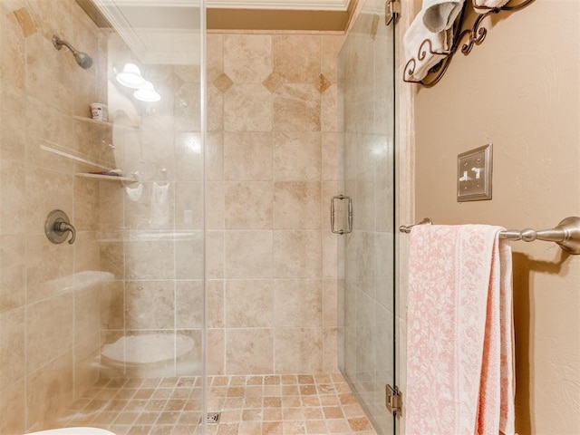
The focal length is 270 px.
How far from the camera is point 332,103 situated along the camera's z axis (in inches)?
71.8

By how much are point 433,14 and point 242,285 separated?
1621 mm

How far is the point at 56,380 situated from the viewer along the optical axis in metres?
1.11

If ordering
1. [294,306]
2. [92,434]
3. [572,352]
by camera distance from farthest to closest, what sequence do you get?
1. [294,306]
2. [92,434]
3. [572,352]

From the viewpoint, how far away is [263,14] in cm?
168

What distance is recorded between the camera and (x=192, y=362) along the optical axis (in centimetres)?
115

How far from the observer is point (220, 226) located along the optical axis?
1797 mm

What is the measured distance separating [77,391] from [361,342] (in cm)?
132

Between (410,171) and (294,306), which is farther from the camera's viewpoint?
(294,306)

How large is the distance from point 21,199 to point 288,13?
1.69 metres

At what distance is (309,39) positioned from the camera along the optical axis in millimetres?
1812

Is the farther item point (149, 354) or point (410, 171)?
point (149, 354)

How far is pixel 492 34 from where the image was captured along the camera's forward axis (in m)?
0.63

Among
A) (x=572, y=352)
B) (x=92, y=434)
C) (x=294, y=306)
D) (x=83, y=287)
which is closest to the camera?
(x=572, y=352)

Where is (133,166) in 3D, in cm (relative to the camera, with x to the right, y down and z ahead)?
(-70, -23, 121)

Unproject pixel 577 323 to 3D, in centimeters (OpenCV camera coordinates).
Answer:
(48, 17, 45)

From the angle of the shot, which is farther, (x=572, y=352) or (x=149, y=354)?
(x=149, y=354)

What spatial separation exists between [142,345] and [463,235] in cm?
134

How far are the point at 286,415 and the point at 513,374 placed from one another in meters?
1.18

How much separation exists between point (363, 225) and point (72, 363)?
147 cm

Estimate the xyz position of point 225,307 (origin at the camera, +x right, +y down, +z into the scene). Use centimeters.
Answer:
(-43, 60, 179)

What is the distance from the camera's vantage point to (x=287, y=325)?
5.92 ft

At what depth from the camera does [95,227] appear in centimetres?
120
